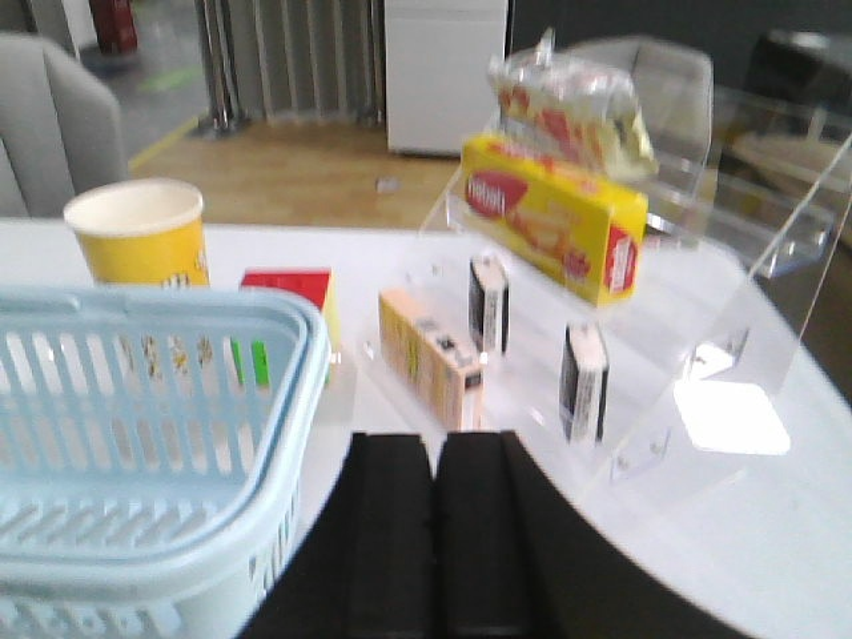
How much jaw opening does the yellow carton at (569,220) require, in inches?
Roughly 3.4 in.
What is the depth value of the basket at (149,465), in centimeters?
Approximately 51.5 cm.
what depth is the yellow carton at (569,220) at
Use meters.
0.497 m.
